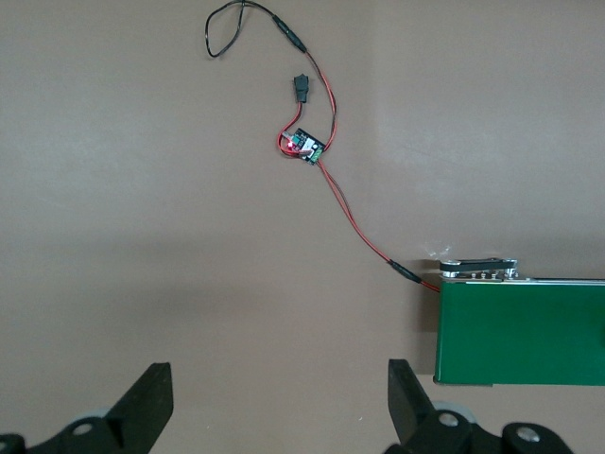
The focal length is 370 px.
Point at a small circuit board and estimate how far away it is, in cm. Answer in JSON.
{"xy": [303, 142], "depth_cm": 54.2}
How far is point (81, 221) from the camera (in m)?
0.563
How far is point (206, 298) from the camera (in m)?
0.577
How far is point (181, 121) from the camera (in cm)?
54.7
